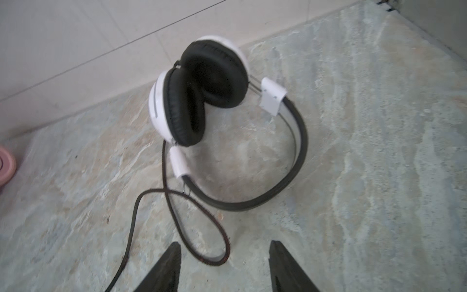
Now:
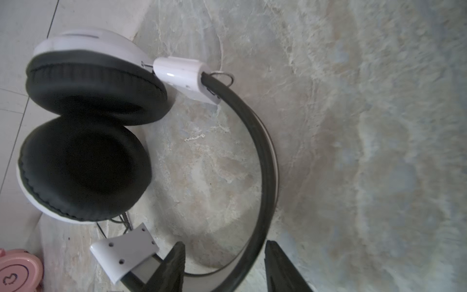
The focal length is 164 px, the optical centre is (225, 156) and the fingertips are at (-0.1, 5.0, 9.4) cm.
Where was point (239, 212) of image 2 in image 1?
[265, 178]
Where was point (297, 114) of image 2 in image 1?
[317, 141]
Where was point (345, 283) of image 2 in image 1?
[318, 227]
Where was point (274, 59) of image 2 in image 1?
[313, 112]
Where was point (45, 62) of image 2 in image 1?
[216, 46]
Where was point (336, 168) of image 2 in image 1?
[329, 172]
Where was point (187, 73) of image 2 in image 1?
[279, 90]
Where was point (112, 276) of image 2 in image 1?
[178, 171]
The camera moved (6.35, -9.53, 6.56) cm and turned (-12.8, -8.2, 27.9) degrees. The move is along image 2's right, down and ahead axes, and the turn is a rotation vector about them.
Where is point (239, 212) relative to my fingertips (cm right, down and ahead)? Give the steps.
Match in image 1: (265, 178)
Lens distortion: small
With the camera's turn undone = (265, 178) rotated by (12.8, 8.2, -27.9) degrees = (288, 114)
Disparity in y = 114 − 212 = -98 px
Pixels from centre = 114 − 156 = -42 px
Depth = (focal length × move down − pixels from centre × move ahead) ÷ disparity = (164 × (-9.53) − (-42) × 6.56) ÷ (-98) = (-1562.92 − (-275.52)) ÷ (-98) = -1287.4 ÷ (-98) = 13.1 cm
Right of the camera ≈ 1.2 cm
Down from the camera ≈ 4.2 cm
From the fingertips = (right, down, depth) − fingertips = (1.2, 4.2, 13.1) − (-0.1, 5.0, 9.4) = (1.3, -0.8, 3.7) cm
Between the fingers? no
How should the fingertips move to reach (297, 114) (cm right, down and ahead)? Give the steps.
Match in image 1: (317, 141)
Lens distortion: small
With the camera's turn undone = (317, 141) rotated by (12.8, 8.2, -27.9) degrees = (328, 44)
Disparity in y = 44 − 114 = -70 px
Pixels from centre = 44 − 156 = -112 px
Depth = (focal length × move down − pixels from centre × move ahead) ÷ disparity = (164 × (-9.53) − (-112) × 6.56) ÷ (-70) = (-1562.92 − (-734.72)) ÷ (-70) = -828.2 ÷ (-70) = 11.8 cm
Right of the camera = (x − centre x) × depth ÷ focal length = (297 − 225) × 11.8 ÷ 164 = 5.2 cm
Down from the camera = (y − centre y) × depth ÷ focal length = (114 − 156) × 11.8 ÷ 164 = -3.0 cm
From the fingertips = (right, down, depth) − fingertips = (5.2, -3.0, 11.8) − (-0.1, 5.0, 9.4) = (5.3, -8.0, 2.4) cm
Between the fingers? no
